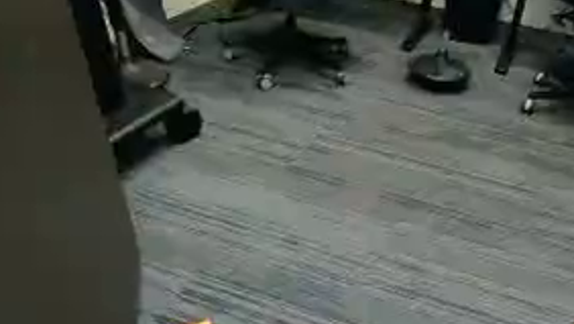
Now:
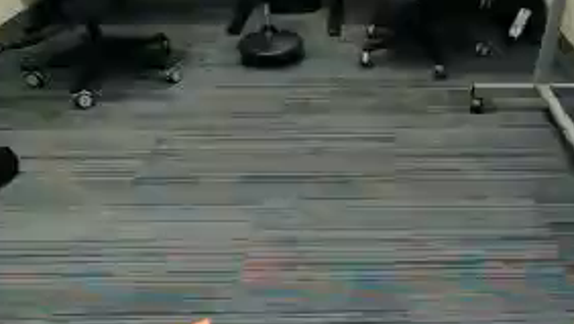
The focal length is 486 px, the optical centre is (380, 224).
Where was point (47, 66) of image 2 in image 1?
[242, 44]
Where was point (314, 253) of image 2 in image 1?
[436, 289]
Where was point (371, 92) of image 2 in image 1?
[526, 141]
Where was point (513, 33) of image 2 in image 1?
out of view
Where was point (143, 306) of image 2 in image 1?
[272, 289]
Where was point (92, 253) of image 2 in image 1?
[241, 226]
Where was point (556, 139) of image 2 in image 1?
out of view
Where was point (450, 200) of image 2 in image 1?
out of view
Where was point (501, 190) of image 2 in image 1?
out of view
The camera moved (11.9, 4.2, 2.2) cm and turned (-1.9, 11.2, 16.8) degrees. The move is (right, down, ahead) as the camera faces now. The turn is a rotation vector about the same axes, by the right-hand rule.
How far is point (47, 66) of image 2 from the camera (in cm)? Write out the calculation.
In image 1: (242, 44)
Lens distortion: small
With the camera's turn undone = (242, 44) rotated by (1.9, -11.2, -16.8) degrees = (75, 76)
Parallax in x = 75 − 47 = 28 px
Pixels from centre = 75 − 380 = -305 px
Depth = (focal length × move right − pixels from centre × move ahead) ÷ parallax = (486 × 11.9 − (-305) × 2.2) ÷ 28 = (5783.4 − (-671)) ÷ 28 = 6454.4 ÷ 28 = 230.5 cm
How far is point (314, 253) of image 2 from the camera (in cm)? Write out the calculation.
In image 1: (436, 289)
Lens distortion: small
With the camera's turn undone = (436, 289) rotated by (1.9, -11.2, -16.8) degrees = (356, 267)
Parallax in x = 356 − 314 = 42 px
Pixels from centre = 356 − 380 = -24 px
Depth = (focal length × move right − pixels from centre × move ahead) ÷ parallax = (486 × 11.9 − (-24) × 2.2) ÷ 42 = (5783.4 − (-52.8)) ÷ 42 = 5836.2 ÷ 42 = 139.0 cm
